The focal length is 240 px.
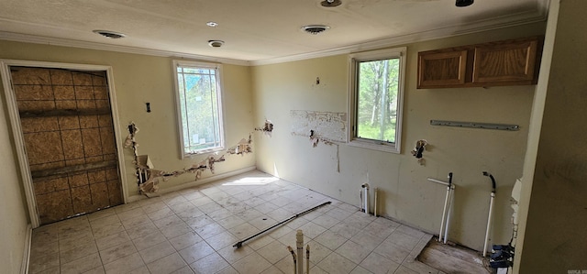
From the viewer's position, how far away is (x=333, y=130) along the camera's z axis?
152 inches

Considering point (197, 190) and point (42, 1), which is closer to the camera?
point (42, 1)

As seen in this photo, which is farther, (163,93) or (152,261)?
(163,93)

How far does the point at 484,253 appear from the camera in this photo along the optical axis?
2.49 metres

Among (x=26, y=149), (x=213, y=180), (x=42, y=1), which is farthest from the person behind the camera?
(x=213, y=180)

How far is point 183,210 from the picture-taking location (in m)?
3.65

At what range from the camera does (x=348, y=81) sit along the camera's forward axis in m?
3.51

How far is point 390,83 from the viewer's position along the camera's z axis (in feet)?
10.3

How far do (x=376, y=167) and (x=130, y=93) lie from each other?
12.7 feet

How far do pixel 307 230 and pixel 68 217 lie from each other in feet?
11.1

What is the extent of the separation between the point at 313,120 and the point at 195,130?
88.7 inches

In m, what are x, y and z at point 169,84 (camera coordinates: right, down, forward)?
(-2.12, -0.89, 4.08)

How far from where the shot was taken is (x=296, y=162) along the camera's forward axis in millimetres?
4609

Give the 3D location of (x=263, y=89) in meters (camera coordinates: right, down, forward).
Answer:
(-0.62, -0.99, 4.99)

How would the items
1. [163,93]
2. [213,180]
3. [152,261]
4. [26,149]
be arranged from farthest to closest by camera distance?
[213,180]
[163,93]
[26,149]
[152,261]

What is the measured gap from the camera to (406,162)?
3.06m

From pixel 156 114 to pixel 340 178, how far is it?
323 centimetres

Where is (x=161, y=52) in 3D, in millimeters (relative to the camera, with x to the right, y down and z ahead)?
(-2138, -1371, 3889)

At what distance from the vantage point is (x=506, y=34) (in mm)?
2213

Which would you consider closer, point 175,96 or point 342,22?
point 342,22

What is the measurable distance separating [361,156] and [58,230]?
4.16 metres

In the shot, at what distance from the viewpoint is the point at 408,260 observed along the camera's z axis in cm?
247

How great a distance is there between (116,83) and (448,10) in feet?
13.9
